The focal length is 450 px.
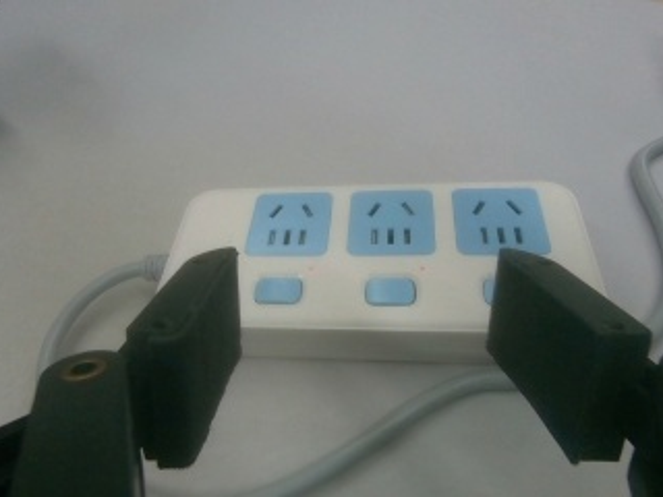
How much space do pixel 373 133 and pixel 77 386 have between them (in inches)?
8.85

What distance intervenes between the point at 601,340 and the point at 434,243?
0.11m

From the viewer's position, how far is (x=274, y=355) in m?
0.18

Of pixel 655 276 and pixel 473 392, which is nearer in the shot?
pixel 473 392

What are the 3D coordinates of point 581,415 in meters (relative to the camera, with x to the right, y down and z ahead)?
(0.041, 0.027, 0.073)

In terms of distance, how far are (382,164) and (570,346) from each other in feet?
0.60

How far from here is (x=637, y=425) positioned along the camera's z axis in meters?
0.07

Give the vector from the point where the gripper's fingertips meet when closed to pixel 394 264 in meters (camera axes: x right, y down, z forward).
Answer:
(0.016, -0.003, 0.058)

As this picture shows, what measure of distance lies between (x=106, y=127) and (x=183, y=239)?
0.508 feet

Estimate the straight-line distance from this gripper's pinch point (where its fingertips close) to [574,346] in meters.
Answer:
0.05

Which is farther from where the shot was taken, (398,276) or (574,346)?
(398,276)

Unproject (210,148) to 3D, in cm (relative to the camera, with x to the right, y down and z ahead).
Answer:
(-7.3, -6.0, 27.0)

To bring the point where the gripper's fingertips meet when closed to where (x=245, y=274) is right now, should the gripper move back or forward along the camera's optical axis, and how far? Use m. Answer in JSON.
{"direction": "forward", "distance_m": 0.063}

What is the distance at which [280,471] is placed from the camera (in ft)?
0.52

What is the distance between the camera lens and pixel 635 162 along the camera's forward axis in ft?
0.73

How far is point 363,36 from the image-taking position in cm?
32.4

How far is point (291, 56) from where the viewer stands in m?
0.32

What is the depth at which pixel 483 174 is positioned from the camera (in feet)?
0.77

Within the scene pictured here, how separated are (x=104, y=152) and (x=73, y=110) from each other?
6.0cm

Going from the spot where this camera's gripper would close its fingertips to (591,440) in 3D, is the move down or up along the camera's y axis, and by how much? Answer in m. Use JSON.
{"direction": "down", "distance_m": 0.023}

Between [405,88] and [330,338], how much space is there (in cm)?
18.5

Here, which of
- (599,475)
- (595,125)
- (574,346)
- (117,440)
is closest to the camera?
(117,440)

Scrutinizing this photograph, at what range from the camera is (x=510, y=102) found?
26.5 cm

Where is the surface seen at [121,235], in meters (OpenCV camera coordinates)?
(-0.111, -0.007, 0.236)

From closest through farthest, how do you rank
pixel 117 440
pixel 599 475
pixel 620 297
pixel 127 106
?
pixel 117 440 → pixel 599 475 → pixel 620 297 → pixel 127 106

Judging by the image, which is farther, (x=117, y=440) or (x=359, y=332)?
(x=359, y=332)

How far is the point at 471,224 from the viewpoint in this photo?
0.18m
